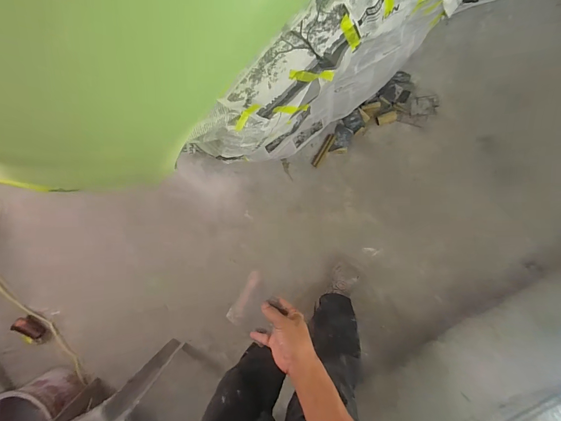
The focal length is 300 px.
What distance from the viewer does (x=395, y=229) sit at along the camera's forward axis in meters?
1.265

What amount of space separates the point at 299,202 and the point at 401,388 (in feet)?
2.399

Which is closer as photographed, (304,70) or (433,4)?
(304,70)

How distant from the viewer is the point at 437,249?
1.219 m

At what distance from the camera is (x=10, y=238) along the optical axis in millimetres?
1336

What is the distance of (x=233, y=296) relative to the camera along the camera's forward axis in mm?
1281

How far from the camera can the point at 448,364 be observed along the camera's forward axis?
92.7cm

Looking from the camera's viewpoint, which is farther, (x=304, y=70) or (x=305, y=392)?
(x=304, y=70)

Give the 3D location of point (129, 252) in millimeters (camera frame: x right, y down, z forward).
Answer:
(-686, 192, 1350)

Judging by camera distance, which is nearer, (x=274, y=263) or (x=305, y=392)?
(x=305, y=392)

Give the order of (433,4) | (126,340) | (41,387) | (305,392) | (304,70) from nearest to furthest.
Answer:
(305,392) → (304,70) → (433,4) → (41,387) → (126,340)

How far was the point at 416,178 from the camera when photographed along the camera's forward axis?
3.946ft

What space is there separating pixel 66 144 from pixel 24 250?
126.3 centimetres

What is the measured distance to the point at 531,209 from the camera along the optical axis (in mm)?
979

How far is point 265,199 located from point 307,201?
0.171 metres

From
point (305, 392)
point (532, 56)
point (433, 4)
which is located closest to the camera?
point (305, 392)

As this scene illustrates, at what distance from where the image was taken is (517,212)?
1017 mm

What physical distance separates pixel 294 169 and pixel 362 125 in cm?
30.7

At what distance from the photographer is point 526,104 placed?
991 millimetres

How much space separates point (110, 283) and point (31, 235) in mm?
398

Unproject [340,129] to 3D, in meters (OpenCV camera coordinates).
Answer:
(0.237, -0.319, 1.172)

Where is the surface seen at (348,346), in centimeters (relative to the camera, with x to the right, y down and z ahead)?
(20.9, 41.8, 91.7)

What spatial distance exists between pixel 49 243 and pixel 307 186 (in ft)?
3.857
